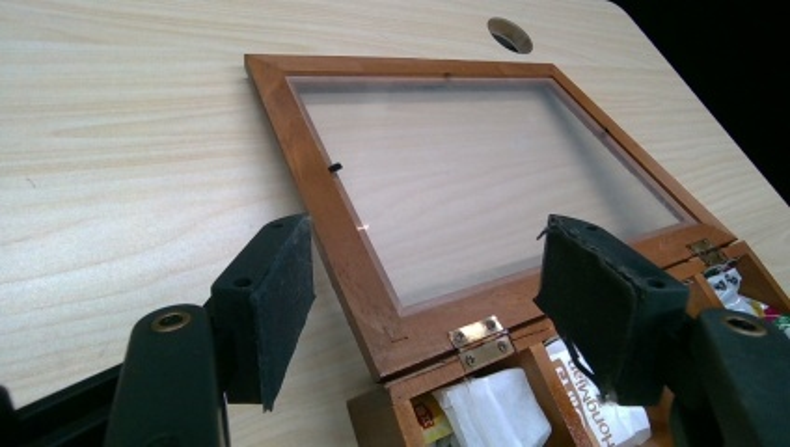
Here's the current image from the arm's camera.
Operator: A gripper starting at the camera moves straight at a fixed speed. Which of the lid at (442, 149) or the hinge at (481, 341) takes more time to reach?
(a) the hinge
(b) the lid
Robot: b
Operator: To make 'the lid is ___ the camera than the hinge' true, which would you put in the blank, closer to or farther from?
(a) farther from
(b) closer to
Robot: a
Operator: Reading the picture as a north-up map, is the lid further north than the hinge?
(a) yes
(b) no
Robot: a
